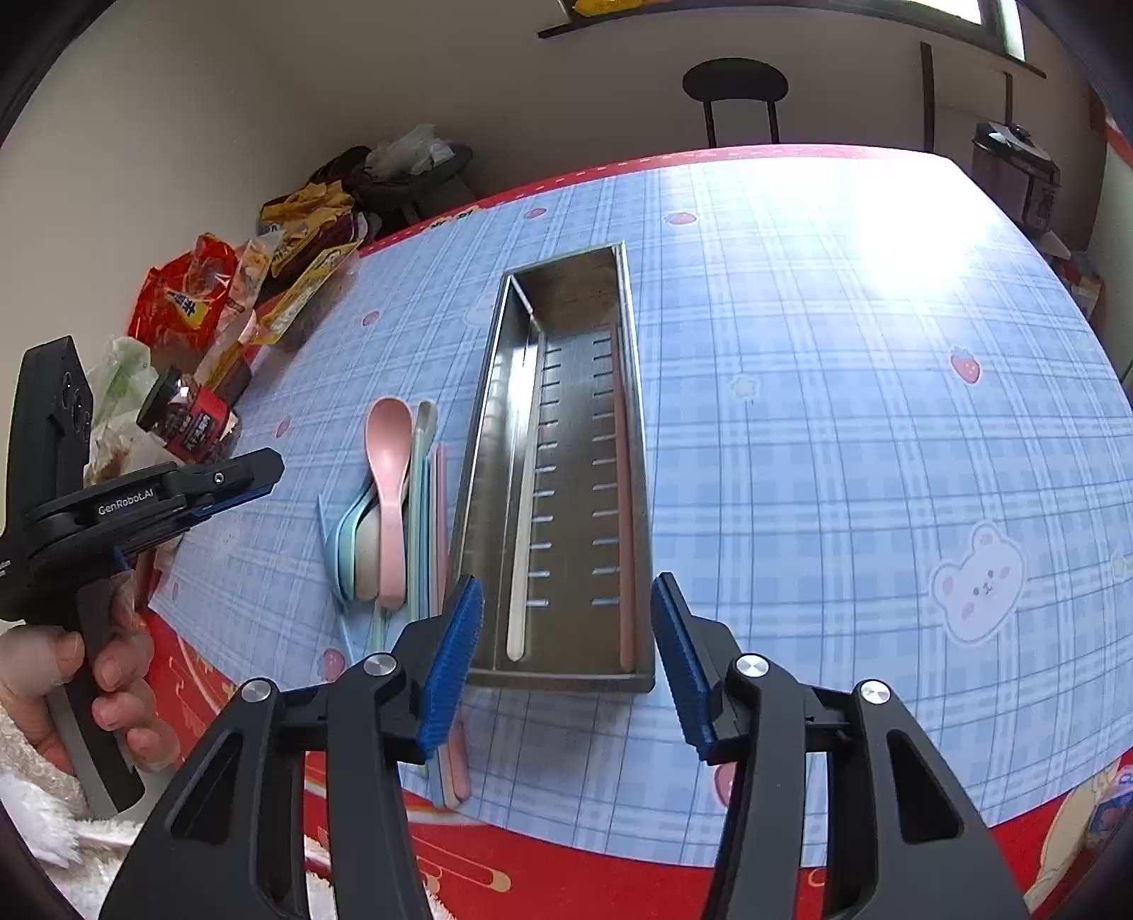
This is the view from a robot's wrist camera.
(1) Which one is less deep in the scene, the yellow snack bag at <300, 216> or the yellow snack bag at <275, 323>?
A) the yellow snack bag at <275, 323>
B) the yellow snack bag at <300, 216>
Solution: A) the yellow snack bag at <275, 323>
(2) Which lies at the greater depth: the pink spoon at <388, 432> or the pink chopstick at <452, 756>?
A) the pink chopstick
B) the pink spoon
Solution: B) the pink spoon
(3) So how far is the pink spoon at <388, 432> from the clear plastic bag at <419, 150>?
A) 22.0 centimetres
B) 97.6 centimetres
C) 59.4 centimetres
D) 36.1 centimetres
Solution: B) 97.6 centimetres
